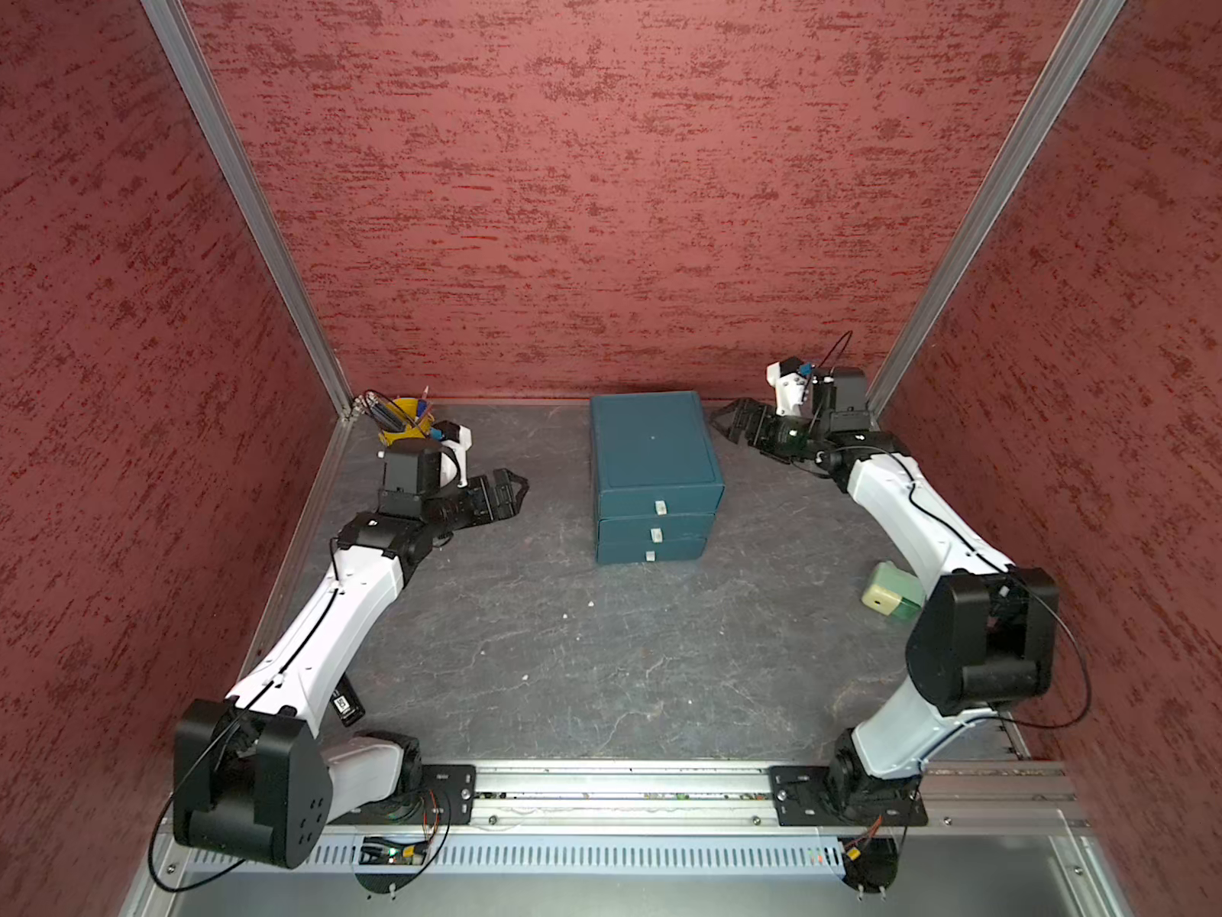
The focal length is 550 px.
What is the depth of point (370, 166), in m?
0.871
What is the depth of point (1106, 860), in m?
0.716
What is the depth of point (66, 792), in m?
0.602
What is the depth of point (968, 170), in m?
0.881
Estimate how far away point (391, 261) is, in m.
1.006
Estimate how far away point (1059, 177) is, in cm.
79.1
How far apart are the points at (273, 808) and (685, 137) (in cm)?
93.3
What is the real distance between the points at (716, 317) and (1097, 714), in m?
0.828
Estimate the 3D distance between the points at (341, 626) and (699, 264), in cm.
83.3
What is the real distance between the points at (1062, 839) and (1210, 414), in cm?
57.6
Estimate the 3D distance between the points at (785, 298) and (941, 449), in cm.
41.2
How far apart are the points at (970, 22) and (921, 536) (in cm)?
70.7
